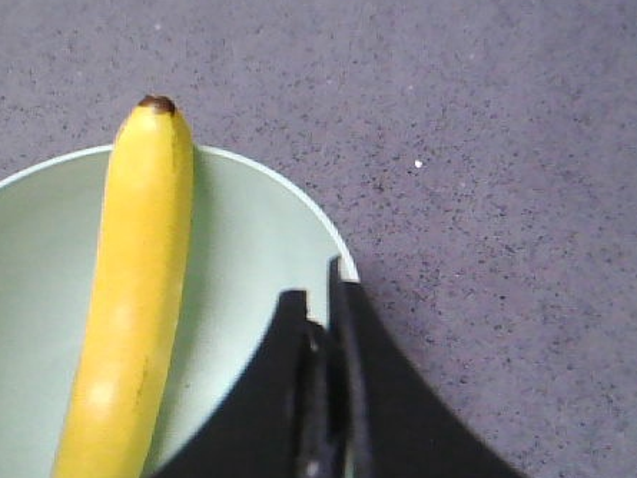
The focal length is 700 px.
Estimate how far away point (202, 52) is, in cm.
54.1
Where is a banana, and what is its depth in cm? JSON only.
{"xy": [140, 256], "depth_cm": 30.6}
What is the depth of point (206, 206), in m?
0.349
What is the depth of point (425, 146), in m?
0.469
